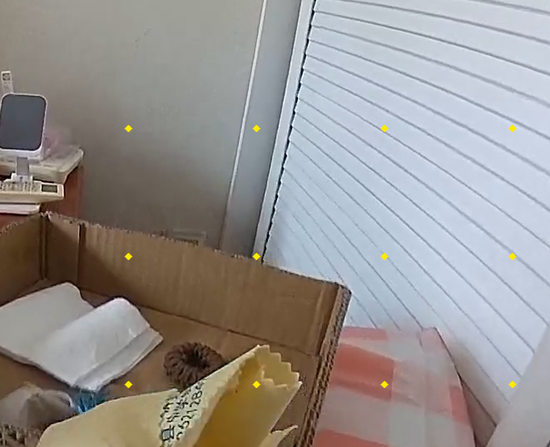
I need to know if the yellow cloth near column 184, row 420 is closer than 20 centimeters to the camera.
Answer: Yes
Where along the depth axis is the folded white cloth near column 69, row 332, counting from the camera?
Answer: 39.6 centimeters
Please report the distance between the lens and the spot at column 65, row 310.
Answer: 43.2 centimeters
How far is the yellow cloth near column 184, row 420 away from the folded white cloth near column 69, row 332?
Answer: 28.8 centimeters
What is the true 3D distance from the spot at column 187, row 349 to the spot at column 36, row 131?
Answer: 49.8 centimeters
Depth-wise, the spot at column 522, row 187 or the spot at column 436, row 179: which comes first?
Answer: The spot at column 522, row 187
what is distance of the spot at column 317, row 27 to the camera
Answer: 96.7 centimeters
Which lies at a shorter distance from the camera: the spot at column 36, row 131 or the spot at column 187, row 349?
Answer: The spot at column 187, row 349
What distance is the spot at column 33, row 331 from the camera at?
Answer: 39.4 centimeters
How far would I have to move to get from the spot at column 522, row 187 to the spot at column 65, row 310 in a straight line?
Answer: 37.7 centimeters
